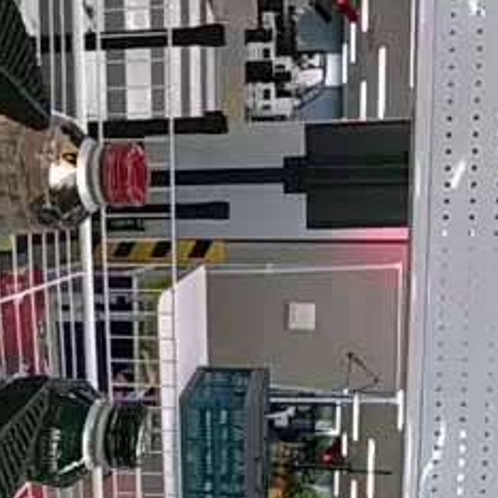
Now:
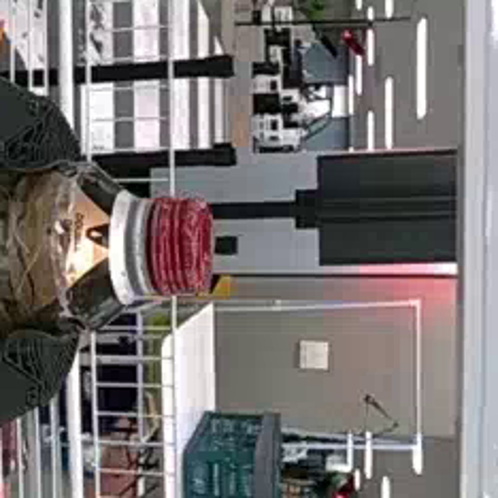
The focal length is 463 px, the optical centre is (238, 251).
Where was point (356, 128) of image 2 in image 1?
[349, 98]
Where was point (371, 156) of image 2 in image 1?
[354, 124]
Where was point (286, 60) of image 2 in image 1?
[279, 27]
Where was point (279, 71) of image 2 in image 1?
[272, 38]
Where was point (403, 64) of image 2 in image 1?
[398, 32]
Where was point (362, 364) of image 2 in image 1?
[347, 325]
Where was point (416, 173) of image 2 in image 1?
[398, 141]
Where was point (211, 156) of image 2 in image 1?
[203, 124]
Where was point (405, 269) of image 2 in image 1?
[389, 234]
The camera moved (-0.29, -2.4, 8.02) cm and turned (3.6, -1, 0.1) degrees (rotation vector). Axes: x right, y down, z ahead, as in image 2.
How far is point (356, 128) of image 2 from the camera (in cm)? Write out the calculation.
Match in image 1: (349, 98)
Lens distortion: small
Without the rotation = (349, 98) rotated by (-3.6, 1, -0.1) degrees = (355, 129)
Parallax in x = 355 - 356 = -1 px, too small to triangulate
Depth ≈ 854.0 cm
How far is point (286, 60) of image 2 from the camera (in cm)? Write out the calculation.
Match in image 1: (279, 27)
Lens distortion: small
Without the rotation = (279, 27) rotated by (-3.6, 1, -0.1) degrees = (286, 61)
Parallax in y = 61 - 60 = 1 px, too small to triangulate
Depth ≈ 896.6 cm
